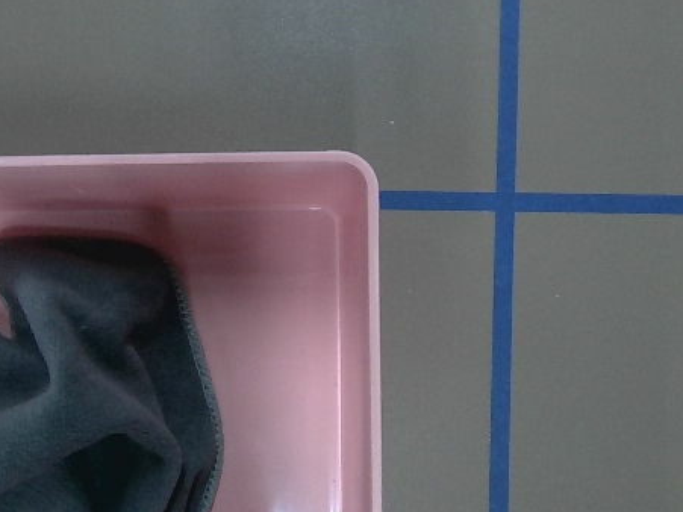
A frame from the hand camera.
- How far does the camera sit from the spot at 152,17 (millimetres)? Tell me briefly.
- The depth of the spot at 152,17 is 373 mm.
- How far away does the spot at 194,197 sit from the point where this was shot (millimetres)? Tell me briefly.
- The range from the camera to the spot at 194,197 is 343 mm.
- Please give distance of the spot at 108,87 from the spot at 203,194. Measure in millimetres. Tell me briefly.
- Measured in 3D, the distance from the spot at 108,87 to the spot at 203,194 is 92 mm.
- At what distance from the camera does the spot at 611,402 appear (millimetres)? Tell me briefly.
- The camera sees the spot at 611,402 at a depth of 375 mm.
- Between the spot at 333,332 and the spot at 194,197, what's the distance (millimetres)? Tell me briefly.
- The straight-line distance between the spot at 333,332 and the spot at 194,197 is 101 mm.
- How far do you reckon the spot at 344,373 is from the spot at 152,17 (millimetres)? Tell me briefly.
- Straight-line distance, the spot at 344,373 to the spot at 152,17: 216 mm.
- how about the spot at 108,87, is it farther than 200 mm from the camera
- yes
